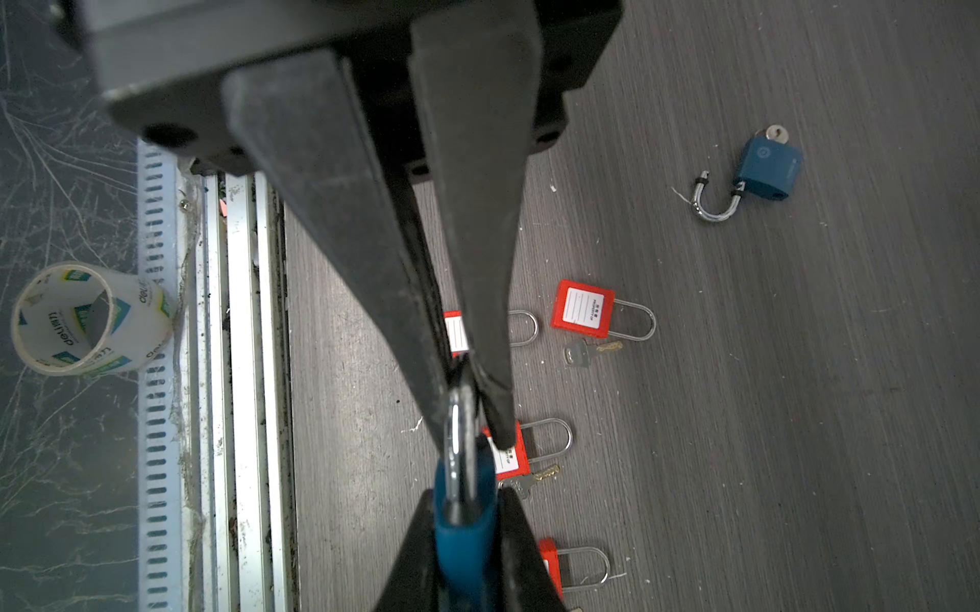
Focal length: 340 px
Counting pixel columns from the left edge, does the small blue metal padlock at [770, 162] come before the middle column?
no
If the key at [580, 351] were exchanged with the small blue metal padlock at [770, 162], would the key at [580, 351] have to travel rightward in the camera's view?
yes
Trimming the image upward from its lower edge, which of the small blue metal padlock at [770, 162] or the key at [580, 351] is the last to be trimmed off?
the small blue metal padlock
